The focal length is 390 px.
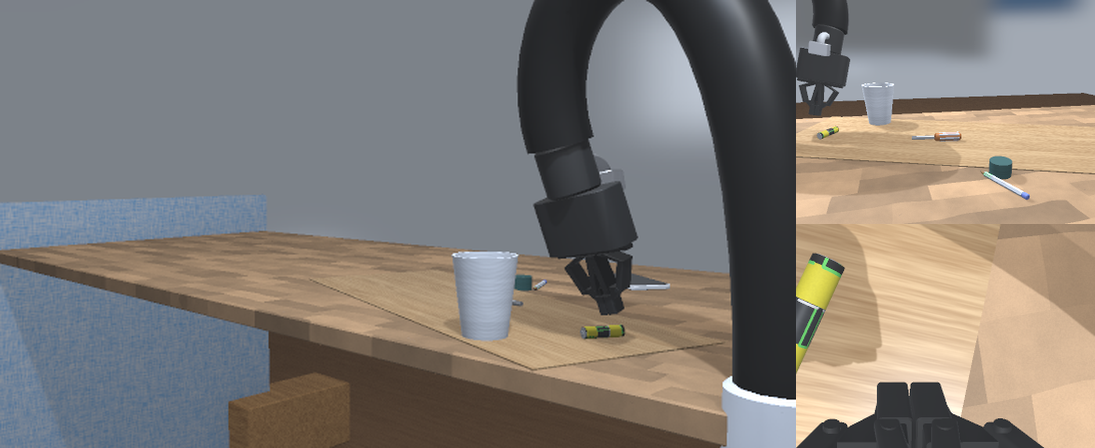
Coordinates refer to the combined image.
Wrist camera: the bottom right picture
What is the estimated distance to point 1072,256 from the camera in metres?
0.20

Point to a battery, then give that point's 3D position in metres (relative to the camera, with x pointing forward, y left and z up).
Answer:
(801, 318), at (0.143, 0.054, 0.006)

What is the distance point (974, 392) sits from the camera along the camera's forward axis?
0.19m

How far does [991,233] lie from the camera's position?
18.2 cm

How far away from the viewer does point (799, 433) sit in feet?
0.53
